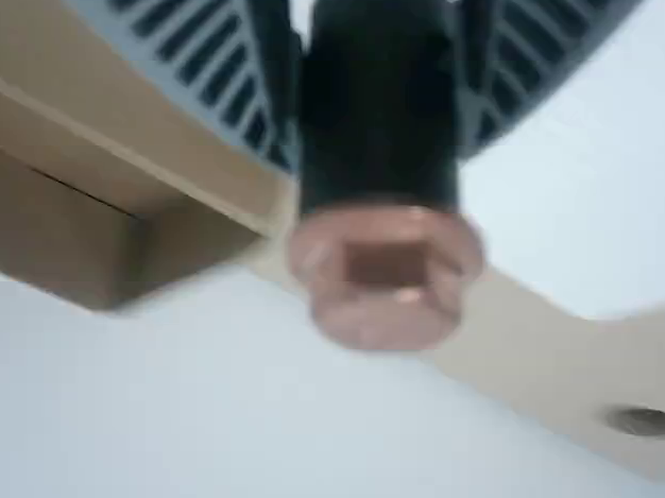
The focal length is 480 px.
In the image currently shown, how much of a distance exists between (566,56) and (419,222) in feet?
0.165

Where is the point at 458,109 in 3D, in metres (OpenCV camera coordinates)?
(0.037, -0.041, 0.139)

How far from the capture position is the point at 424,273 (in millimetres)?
109

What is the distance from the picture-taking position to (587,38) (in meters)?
0.102

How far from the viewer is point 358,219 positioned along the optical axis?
0.383 feet

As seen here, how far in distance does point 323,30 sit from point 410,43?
29 millimetres

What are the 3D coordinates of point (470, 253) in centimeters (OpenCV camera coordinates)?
(3.5, 0.1, 12.0)

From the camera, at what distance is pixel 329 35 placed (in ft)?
0.471

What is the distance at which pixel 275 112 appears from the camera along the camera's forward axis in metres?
0.140

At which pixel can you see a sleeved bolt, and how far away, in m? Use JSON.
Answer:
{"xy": [380, 152], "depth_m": 0.123}

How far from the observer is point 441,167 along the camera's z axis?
12.5cm

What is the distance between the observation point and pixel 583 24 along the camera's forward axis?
0.329ft

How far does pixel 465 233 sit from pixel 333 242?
0.033 metres

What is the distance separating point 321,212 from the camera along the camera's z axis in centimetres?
11.8

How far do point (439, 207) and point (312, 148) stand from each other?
0.041m
